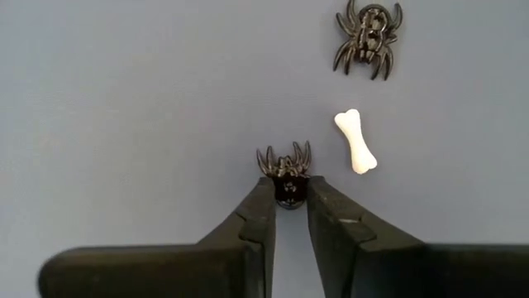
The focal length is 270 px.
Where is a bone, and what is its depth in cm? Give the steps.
Position in the image: (355, 141)
Endpoints: (345, 112), (367, 170)
Apparent size = sqrt((367 - 345)^2 + (170 - 112)^2) = 62 px
Real size ≈ 2.4 cm
Distance = focal length * real size / apparent size = 270 * 2.4 / 62 = 10.5 cm
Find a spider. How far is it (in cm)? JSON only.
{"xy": [287, 164], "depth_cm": 10.7}
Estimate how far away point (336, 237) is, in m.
0.073
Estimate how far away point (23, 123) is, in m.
0.117
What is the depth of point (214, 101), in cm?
10.9
